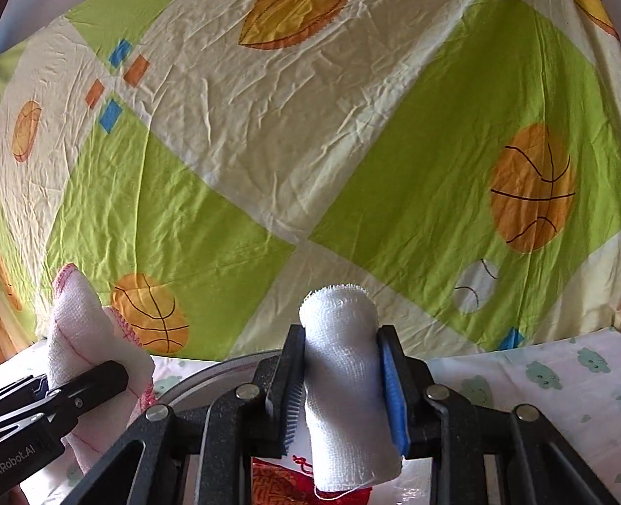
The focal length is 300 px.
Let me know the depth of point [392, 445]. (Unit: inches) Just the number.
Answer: 3.4
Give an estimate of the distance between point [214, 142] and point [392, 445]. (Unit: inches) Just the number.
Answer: 13.2
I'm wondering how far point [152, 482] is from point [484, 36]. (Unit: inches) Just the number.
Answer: 17.5
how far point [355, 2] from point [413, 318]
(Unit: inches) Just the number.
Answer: 15.9
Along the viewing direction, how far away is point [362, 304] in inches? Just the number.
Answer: 4.6
